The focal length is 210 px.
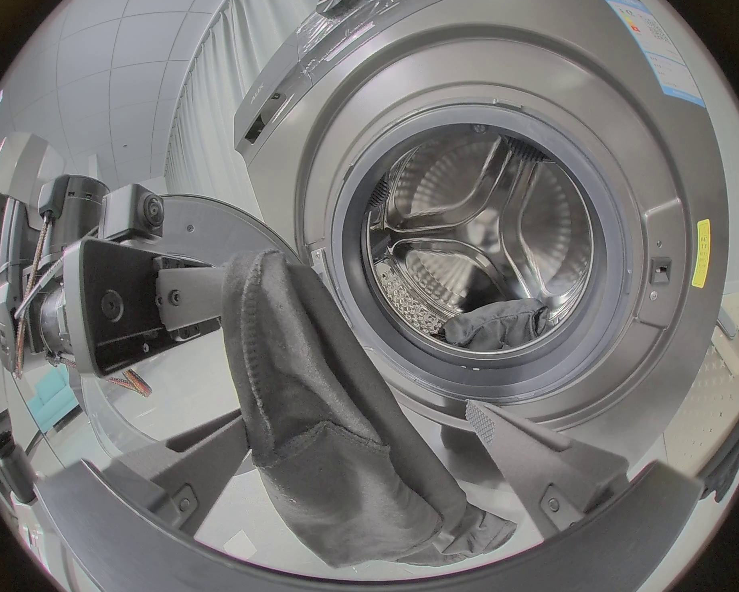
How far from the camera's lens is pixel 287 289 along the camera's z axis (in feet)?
0.259

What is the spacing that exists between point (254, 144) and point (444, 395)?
19.28 inches

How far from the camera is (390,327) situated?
1.083 feet

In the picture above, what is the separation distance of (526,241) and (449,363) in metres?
0.294

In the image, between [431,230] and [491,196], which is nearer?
[491,196]

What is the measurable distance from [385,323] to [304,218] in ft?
0.658

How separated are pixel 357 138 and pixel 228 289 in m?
0.204

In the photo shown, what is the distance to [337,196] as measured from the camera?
0.744ft

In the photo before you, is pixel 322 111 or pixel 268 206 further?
pixel 268 206

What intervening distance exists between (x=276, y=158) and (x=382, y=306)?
278 mm

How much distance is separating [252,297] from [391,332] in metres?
0.268

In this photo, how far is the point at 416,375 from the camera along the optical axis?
28.1cm

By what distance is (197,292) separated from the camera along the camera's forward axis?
76mm

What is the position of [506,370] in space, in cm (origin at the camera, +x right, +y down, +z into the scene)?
(18.2, 9.8, 24.0)

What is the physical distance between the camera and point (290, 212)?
0.913ft

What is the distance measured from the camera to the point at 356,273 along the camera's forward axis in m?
0.298

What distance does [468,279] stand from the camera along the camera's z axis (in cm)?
48.3

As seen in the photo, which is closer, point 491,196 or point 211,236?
point 211,236

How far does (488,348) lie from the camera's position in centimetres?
33.3

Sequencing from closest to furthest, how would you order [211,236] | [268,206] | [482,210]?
[211,236], [268,206], [482,210]

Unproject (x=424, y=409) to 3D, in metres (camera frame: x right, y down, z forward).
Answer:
(0.089, 0.184, 0.308)

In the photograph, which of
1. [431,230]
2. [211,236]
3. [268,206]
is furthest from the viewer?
[431,230]

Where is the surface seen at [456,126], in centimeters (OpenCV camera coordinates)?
(7.1, -13.7, 13.4)
